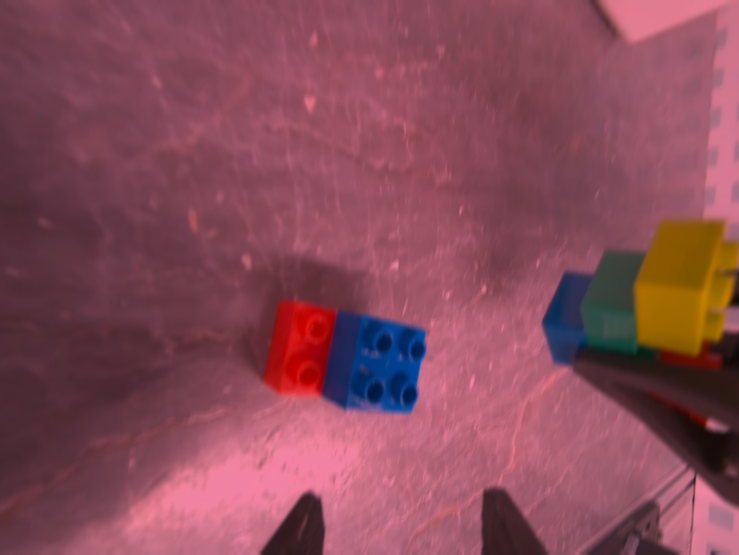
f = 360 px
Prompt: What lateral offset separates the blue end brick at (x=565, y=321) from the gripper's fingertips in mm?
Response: right by 76 mm

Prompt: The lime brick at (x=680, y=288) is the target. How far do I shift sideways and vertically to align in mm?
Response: right by 91 mm, up by 42 mm

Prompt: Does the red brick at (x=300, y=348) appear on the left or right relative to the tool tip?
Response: left

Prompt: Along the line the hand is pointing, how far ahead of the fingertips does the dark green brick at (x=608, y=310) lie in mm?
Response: 63 mm

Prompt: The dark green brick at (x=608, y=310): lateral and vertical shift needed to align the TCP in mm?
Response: right by 82 mm, up by 25 mm

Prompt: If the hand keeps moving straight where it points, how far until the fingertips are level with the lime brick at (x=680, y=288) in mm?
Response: 44 mm

